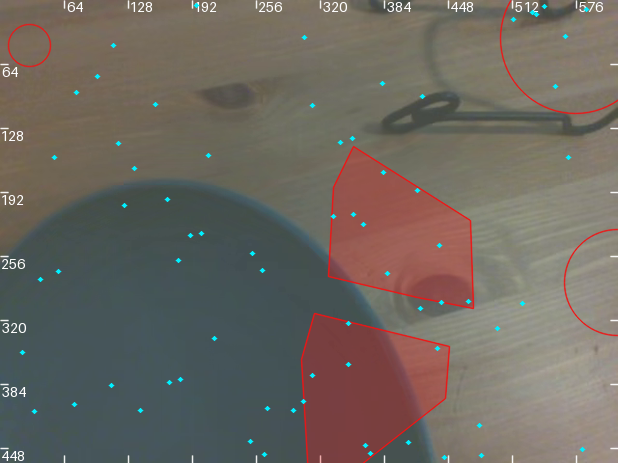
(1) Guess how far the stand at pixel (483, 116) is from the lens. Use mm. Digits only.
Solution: 319
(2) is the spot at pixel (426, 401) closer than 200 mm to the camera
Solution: no
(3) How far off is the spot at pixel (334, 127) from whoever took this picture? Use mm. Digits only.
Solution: 306
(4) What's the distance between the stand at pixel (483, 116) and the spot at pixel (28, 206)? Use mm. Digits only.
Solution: 231
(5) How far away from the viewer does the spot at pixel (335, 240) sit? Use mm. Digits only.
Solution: 289
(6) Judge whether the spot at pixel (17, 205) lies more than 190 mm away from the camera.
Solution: yes
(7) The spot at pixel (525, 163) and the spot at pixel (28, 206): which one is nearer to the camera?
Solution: spot at pixel (28, 206)
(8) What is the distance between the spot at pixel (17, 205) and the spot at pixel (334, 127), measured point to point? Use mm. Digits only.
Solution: 156
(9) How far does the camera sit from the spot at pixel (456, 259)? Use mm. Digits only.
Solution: 294
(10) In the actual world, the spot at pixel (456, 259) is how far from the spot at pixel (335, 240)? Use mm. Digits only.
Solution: 61
